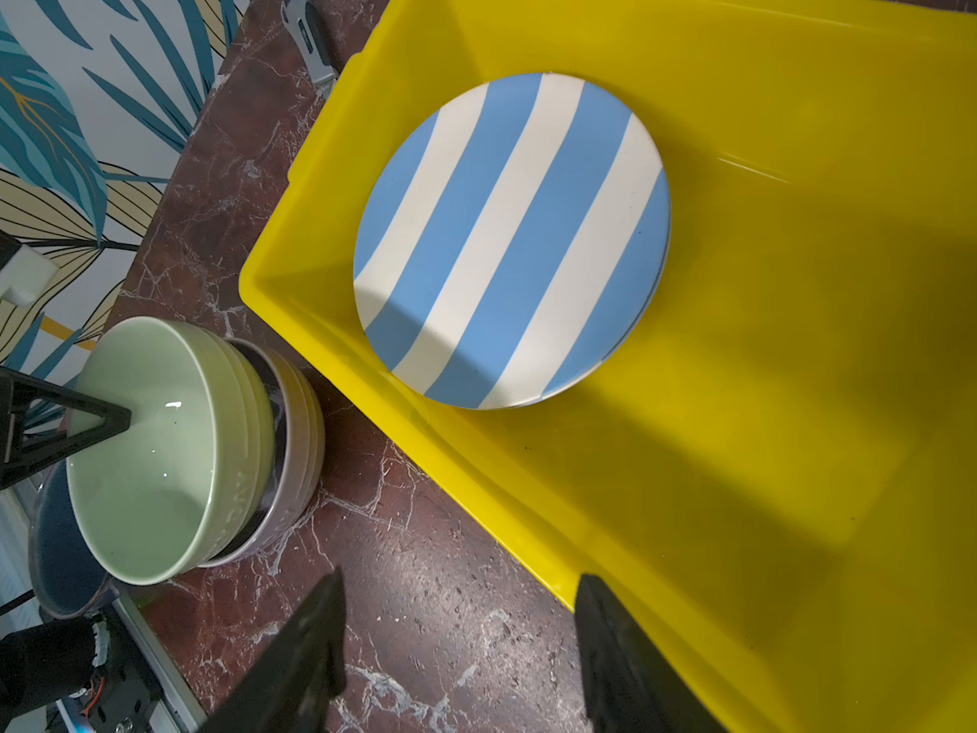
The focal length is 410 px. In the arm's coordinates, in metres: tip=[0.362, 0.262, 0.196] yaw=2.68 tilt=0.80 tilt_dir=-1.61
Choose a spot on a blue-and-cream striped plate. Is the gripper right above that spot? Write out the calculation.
Blue-and-cream striped plate: pixel (514, 242)
Going straight down, the gripper lands at: (530, 538)
Error right in the picture: about -0.013 m
Error up in the picture: about 0.153 m
Picture right, in the arm's axes = (cos(yaw), sin(yaw)) = (cos(2.68), sin(2.68)) = (-0.895, 0.445)
Picture up, in the arm's axes = (-sin(yaw), cos(yaw)) = (-0.445, -0.895)
Move = error right * picture right + error up * picture up = -0.013 * (-0.895, 0.445) + 0.153 * (-0.445, -0.895) = (-0.056, -0.143) m
New position = tip + move = (0.362, 0.262) + (-0.056, -0.143) = (0.306, 0.119) m
Distance to move = sqrt((-0.056)^2 + (-0.143)^2) = 0.154 m
Lined up (within 0.02 m)? 0.154 >= 0.02, so no
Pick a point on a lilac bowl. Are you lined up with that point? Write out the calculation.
Lilac bowl: pixel (299, 444)
Going straight down, the gripper lands at: (530, 538)
Error right in the picture: about -0.171 m
Error up in the picture: about 0.042 m
Picture right, in the arm's axes = (cos(yaw), sin(yaw)) = (cos(2.68), sin(2.68)) = (-0.895, 0.445)
Picture up, in the arm's axes = (-sin(yaw), cos(yaw)) = (-0.445, -0.895)
Move = error right * picture right + error up * picture up = -0.171 * (-0.895, 0.445) + 0.042 * (-0.445, -0.895) = (0.134, -0.114) m
New position = tip + move = (0.362, 0.262) + (0.134, -0.114) = (0.496, 0.148) m
Distance to move = sqrt(0.134^2 + (-0.114)^2) = 0.176 m
Lined up (within 0.02 m)? 0.176 >= 0.02, so no
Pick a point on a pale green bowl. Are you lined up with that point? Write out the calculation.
Pale green bowl: pixel (152, 457)
Going straight down, the gripper lands at: (530, 538)
Error right in the picture: about -0.298 m
Error up in the picture: about 0.035 m
Picture right, in the arm's axes = (cos(yaw), sin(yaw)) = (cos(2.68), sin(2.68)) = (-0.895, 0.445)
Picture up, in the arm's axes = (-sin(yaw), cos(yaw)) = (-0.445, -0.895)
Move = error right * picture right + error up * picture up = -0.298 * (-0.895, 0.445) + 0.035 * (-0.445, -0.895) = (0.251, -0.164) m
New position = tip + move = (0.362, 0.262) + (0.251, -0.164) = (0.613, 0.098) m
Distance to move = sqrt(0.251^2 + (-0.164)^2) = 0.300 m
Lined up (within 0.02 m)? 0.300 >= 0.02, so no
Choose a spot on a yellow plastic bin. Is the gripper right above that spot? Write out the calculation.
Yellow plastic bin: pixel (831, 380)
Going straight down, the gripper lands at: (530, 538)
Error right in the picture: about 0.141 m
Error up in the picture: about 0.067 m
Picture right, in the arm's axes = (cos(yaw), sin(yaw)) = (cos(2.68), sin(2.68)) = (-0.895, 0.445)
Picture up, in the arm's axes = (-sin(yaw), cos(yaw)) = (-0.445, -0.895)
Move = error right * picture right + error up * picture up = 0.141 * (-0.895, 0.445) + 0.067 * (-0.445, -0.895) = (-0.156, 0.003) m
New position = tip + move = (0.362, 0.262) + (-0.156, 0.003) = (0.206, 0.265) m
Distance to move = sqrt((-0.156)^2 + 0.003^2) = 0.156 m
Lined up (within 0.02 m)? 0.156 >= 0.02, so no
